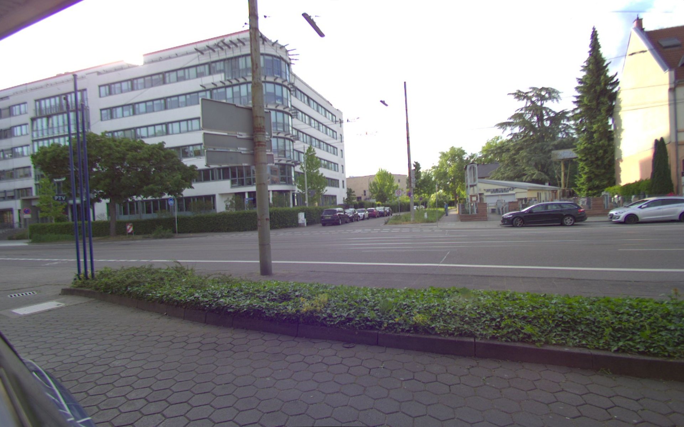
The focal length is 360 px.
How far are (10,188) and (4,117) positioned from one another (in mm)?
10798

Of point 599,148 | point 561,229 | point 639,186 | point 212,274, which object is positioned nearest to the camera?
point 212,274

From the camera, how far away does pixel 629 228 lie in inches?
708

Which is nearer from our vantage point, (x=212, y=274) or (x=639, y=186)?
(x=212, y=274)

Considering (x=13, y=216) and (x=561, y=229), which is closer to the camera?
(x=561, y=229)

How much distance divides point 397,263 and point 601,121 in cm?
3844

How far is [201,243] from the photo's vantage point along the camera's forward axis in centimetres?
2327

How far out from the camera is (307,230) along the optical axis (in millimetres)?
30838

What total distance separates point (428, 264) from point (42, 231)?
47.4 m

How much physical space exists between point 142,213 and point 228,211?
51.5 feet

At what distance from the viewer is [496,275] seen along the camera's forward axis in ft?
27.5

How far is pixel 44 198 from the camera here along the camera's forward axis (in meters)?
42.1

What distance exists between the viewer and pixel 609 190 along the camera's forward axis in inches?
1399

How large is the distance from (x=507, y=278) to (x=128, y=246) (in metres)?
25.5

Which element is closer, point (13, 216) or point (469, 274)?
point (469, 274)

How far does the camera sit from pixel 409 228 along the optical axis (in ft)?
85.9

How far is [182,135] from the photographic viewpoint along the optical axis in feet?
144

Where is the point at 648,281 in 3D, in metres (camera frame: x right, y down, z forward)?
(5.86, 1.27, 6.67)

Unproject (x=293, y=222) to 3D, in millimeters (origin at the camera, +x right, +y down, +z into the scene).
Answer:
(-4117, 916, 33750)

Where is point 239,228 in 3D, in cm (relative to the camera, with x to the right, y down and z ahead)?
(-884, 142, 3234)

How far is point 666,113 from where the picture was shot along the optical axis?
26923mm

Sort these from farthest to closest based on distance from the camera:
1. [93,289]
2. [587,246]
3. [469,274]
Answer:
[587,246], [469,274], [93,289]

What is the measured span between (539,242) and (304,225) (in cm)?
2385
